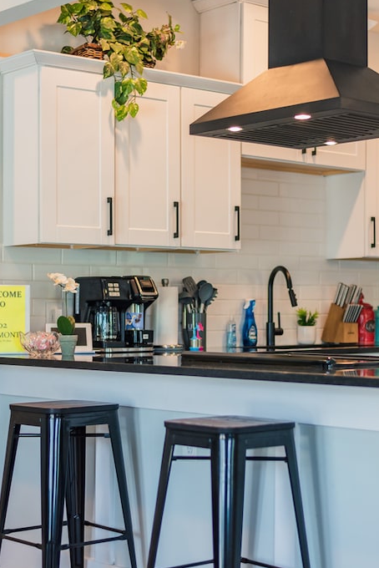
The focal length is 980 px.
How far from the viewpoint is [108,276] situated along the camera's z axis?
4.84m

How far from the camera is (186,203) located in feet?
15.9

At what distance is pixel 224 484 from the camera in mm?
2774

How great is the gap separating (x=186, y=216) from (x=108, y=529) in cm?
177

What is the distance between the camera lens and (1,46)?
15.3 feet

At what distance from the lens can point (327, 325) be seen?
5.77m

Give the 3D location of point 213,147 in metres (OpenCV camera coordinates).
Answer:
(0.12, -0.69, 4.94)

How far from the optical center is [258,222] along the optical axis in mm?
5520

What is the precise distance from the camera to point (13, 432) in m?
3.62

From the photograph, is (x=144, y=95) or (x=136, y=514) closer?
(x=136, y=514)

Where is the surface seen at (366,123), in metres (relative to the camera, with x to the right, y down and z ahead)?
(0.65, -0.59, 3.61)

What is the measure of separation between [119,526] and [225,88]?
91.7 inches

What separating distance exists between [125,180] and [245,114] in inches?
46.5

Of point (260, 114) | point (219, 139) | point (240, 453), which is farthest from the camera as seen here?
point (219, 139)

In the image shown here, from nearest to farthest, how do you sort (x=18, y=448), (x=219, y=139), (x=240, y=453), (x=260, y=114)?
(x=240, y=453) < (x=260, y=114) < (x=18, y=448) < (x=219, y=139)

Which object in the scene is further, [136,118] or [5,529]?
[136,118]

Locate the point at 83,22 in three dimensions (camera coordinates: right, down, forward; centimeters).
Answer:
(-49, -122, 461)

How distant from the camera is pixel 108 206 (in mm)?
4567

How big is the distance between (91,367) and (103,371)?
0.59 feet

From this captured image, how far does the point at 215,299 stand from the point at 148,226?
79 centimetres

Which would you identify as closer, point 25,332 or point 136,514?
point 136,514

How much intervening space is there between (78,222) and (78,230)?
0.11 ft

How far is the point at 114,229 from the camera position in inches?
181
